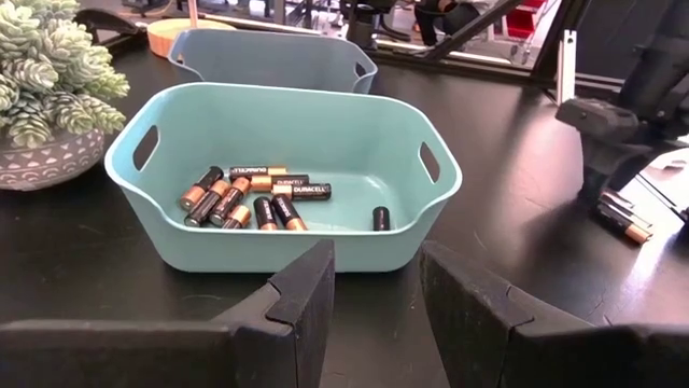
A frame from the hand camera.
- From the wrist camera view, how far is the dark battery seen at (240, 188) from the fingertips? Answer in a sentence.
- The separation between the fingertips and the dark battery seen at (240, 188) measures 229 mm.
- Please estimate how far the teal tray seen at (346, 138) lies ahead of the gripper tips along its pointing axis. Answer in a sentence.
- Along where the gripper points, the separation between its tips and the teal tray seen at (346, 138) is 237 mm.
- How much approach distance remains between the fingertips and the copper-topped battery seen at (211, 177)? Answer in a sentence.
- Projected onto the approach axis, the distance from the fingertips to the copper-topped battery seen at (211, 177) comes to 208 mm.
